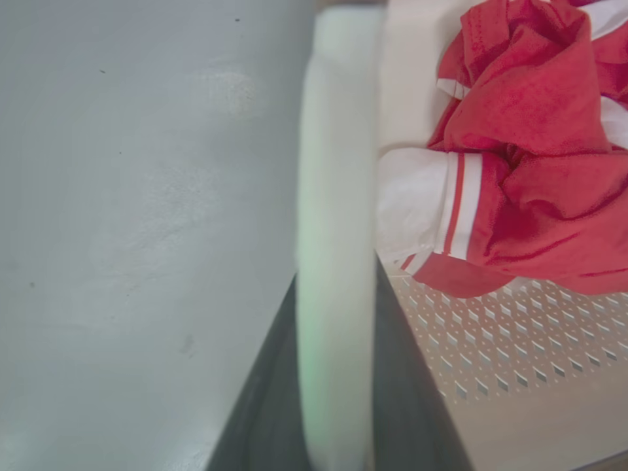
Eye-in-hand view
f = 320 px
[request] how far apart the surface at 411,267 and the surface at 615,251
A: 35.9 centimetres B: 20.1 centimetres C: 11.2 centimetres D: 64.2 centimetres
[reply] C
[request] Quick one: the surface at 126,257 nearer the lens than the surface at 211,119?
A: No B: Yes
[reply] A
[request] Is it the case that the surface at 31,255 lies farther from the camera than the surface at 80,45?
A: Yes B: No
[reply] A
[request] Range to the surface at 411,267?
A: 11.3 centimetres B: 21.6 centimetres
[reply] B
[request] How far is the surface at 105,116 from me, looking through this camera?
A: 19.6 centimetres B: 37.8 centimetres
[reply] A
